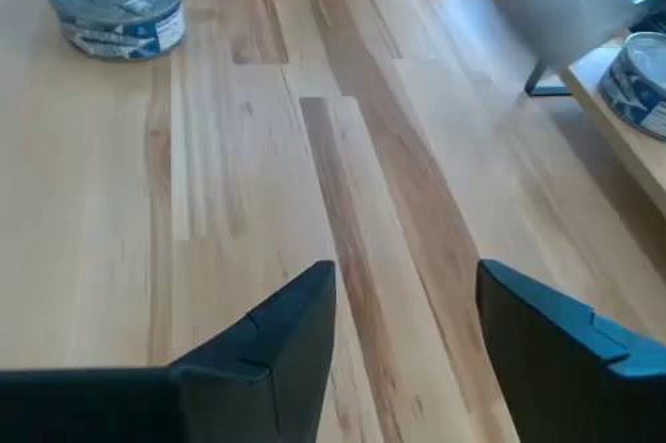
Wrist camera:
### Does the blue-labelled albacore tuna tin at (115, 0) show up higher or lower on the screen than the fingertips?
higher

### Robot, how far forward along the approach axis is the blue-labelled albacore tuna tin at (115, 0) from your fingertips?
229 mm

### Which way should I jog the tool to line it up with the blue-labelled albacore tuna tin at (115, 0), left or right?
left

